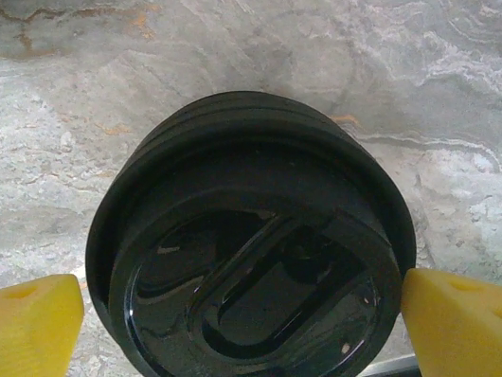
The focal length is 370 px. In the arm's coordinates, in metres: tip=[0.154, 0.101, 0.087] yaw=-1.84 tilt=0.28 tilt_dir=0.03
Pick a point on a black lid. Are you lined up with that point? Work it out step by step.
Black lid: at (251, 235)
Going straight down, the gripper lands at: (242, 290)
Gap right in the image ≈ 0.003 m
Gap up in the image ≈ 0.019 m
Image right, in the arm's axes = (cos(yaw), sin(yaw)) = (cos(-1.84), sin(-1.84)) = (-0.266, -0.964)
Image up, in the arm's axes = (-sin(yaw), cos(yaw)) = (0.964, -0.266)
Move = gap right × image right + gap up × image up = 0.003 × (-0.266, -0.964) + 0.019 × (0.964, -0.266) = (0.018, -0.008) m
New position = tip + move = (0.154, 0.101) + (0.018, -0.008) = (0.172, 0.093) m
Length of the move = √(0.018² + (-0.008)²) = 0.01970 m
Lined up (within 0.02 m)? 0.01970 < 0.02, so yes
